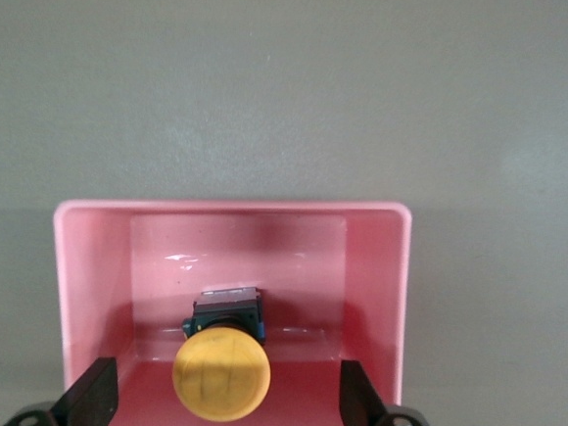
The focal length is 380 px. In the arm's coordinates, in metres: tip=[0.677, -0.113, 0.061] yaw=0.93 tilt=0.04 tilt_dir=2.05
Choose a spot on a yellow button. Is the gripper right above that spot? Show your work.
Yellow button: at (222, 371)
Where the gripper would land: (232, 369)
Gap right in the image ≈ -0.003 m
Gap up in the image ≈ 0.008 m
Image right, in the arm's axes = (cos(yaw), sin(yaw)) = (cos(0.93), sin(0.93)) = (0.598, 0.802)
Image up, in the arm's axes = (-sin(yaw), cos(yaw)) = (-0.802, 0.598)
Move = gap right * image right + gap up * image up = -0.003 * (0.598, 0.802) + 0.008 * (-0.802, 0.598) = (-0.008, 0.002) m
Goal = tip + move = (0.677, -0.113) + (-0.008, 0.002) = (0.669, -0.111) m
Length of the move = sqrt((-0.008)^2 + 0.002^2) = 0.008 m
Lined up (within 0.02 m)? 0.008 < 0.02, so yes
